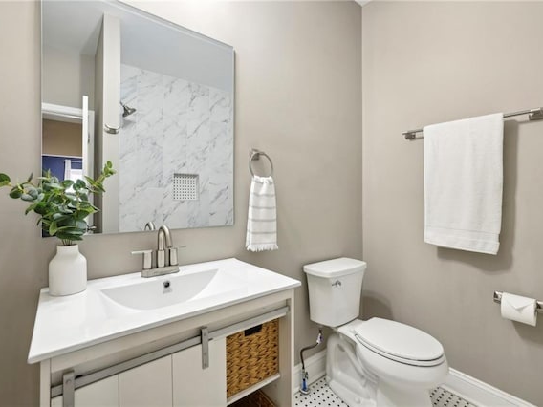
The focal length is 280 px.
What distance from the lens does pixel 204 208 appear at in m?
1.33

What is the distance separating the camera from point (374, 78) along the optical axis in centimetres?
205

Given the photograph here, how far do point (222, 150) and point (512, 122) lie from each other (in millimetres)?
1486

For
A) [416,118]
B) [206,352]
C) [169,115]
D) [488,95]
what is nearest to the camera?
[206,352]

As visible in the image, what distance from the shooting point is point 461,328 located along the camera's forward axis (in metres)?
1.63

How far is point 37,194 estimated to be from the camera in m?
0.80

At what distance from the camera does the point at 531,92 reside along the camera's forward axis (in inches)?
54.8

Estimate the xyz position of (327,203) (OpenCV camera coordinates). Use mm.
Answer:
(372, -3, 1864)

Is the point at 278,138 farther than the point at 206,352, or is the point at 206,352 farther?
the point at 278,138

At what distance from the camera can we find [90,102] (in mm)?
1044

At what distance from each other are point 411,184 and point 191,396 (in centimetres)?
170

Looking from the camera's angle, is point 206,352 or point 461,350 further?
point 461,350

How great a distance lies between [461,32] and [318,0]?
2.87ft

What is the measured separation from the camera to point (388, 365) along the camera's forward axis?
1262 mm

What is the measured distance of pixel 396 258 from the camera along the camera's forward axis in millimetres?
1922

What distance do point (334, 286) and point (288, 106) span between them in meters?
1.09

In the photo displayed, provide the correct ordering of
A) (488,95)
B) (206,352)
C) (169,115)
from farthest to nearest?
(488,95)
(169,115)
(206,352)

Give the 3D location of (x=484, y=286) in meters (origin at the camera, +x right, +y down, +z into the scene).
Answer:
(1.16, 0.45, 1.54)

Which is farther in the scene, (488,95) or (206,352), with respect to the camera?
(488,95)

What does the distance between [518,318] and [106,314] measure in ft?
5.80

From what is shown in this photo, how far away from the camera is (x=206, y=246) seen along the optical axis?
1.34m

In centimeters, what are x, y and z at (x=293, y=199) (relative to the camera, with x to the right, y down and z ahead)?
(13, -3, 168)

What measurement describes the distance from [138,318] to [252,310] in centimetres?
39
